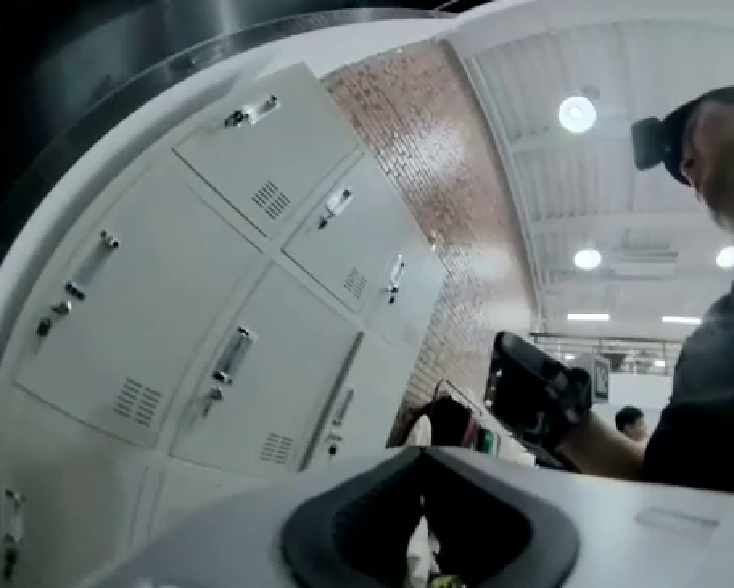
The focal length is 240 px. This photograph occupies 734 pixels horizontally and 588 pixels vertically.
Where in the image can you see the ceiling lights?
[578,115]

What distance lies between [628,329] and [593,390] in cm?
705.0

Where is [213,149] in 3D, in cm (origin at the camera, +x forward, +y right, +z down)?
(40.8, -29.4, -27.9)

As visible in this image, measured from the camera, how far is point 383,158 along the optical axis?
1377 mm

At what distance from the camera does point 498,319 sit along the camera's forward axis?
282.0 centimetres

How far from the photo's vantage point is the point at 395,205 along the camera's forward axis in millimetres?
772

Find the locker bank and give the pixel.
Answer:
[210,308]

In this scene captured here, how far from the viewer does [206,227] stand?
407 mm

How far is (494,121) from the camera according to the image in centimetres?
303.9

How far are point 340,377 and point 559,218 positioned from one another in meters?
5.257

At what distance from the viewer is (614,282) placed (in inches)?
150.20

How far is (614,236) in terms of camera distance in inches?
133.83

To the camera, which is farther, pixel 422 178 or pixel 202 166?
pixel 422 178

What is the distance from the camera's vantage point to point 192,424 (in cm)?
35.1

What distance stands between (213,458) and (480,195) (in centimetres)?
307.5

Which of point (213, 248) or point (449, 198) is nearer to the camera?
point (213, 248)

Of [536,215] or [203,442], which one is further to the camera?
[536,215]

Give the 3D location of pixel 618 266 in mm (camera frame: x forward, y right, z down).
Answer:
(3643, 5344, -820)

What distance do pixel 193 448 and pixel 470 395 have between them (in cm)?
237.0
